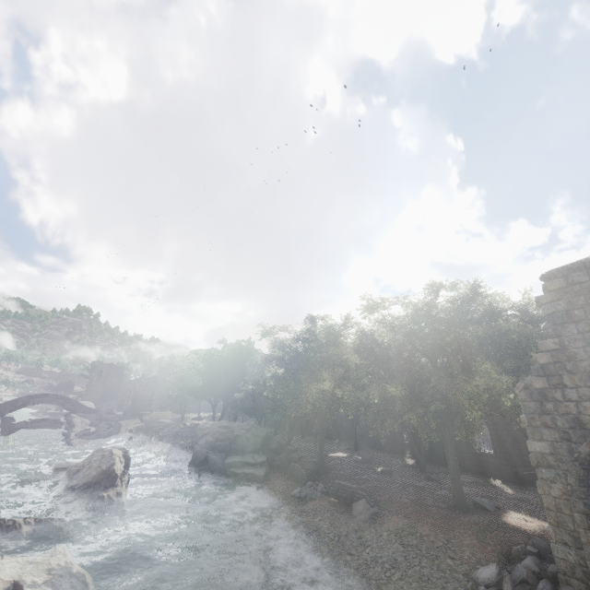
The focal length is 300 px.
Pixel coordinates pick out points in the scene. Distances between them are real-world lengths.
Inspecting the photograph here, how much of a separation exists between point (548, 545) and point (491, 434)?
50.1 ft

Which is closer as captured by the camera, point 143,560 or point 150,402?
point 143,560

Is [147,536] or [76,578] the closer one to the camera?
[76,578]

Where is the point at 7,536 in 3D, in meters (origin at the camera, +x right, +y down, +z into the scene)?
(-12.45, 10.45, 12.79)

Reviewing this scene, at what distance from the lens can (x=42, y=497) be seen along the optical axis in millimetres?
20438

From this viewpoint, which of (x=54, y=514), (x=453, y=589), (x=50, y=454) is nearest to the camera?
(x=453, y=589)

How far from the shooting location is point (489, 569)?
1026 cm

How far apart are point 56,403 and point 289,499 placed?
5166 centimetres

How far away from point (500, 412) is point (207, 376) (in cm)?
3180

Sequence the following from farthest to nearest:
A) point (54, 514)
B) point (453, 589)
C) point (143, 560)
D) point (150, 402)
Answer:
point (150, 402) → point (54, 514) → point (143, 560) → point (453, 589)

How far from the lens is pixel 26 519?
13562 mm

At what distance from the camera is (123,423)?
49.1 metres

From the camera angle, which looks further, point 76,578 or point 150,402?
point 150,402

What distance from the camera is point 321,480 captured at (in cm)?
2070

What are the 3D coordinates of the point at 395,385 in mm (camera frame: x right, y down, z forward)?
(6004, 5401, 17547)

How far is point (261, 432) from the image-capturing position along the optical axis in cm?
2773

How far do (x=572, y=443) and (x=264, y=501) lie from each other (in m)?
16.7

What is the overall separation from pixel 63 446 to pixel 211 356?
19.6 m

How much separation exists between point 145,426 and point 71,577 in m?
38.8

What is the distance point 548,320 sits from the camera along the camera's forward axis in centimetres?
1059

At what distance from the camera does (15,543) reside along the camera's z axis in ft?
42.2

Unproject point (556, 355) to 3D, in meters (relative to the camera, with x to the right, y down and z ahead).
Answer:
(9.05, 2.09, 10.21)

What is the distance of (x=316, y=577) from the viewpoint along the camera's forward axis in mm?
11453
